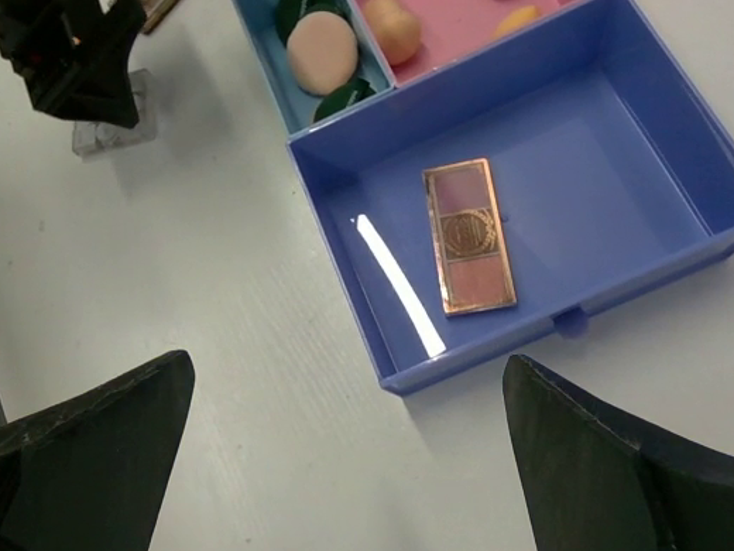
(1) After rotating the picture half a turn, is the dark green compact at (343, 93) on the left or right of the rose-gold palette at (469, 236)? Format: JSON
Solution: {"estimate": "right"}
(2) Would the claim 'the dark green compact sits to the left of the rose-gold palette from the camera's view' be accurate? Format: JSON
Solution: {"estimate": "yes"}
